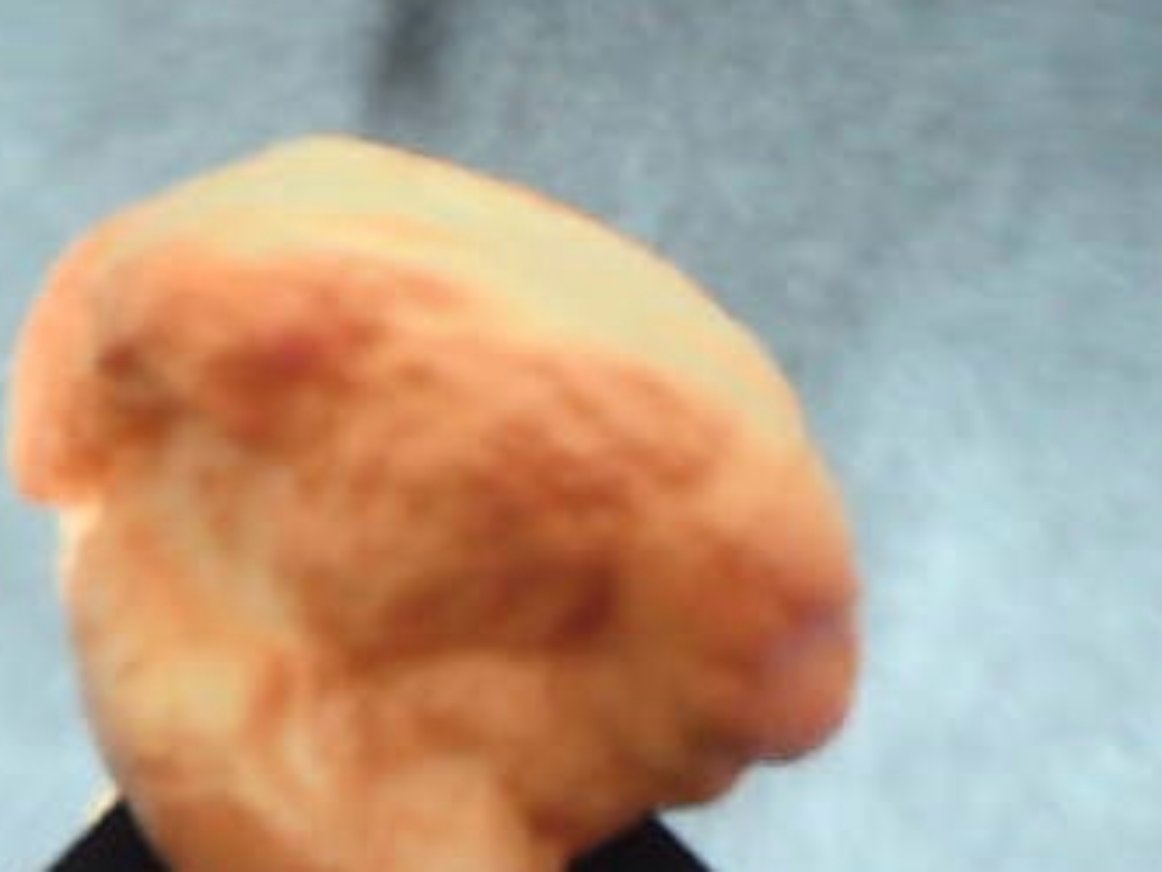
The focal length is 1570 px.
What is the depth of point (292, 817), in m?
0.077
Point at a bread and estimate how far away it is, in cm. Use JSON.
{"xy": [428, 583], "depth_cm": 7.9}
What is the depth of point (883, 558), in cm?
16.2
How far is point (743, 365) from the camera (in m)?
0.094
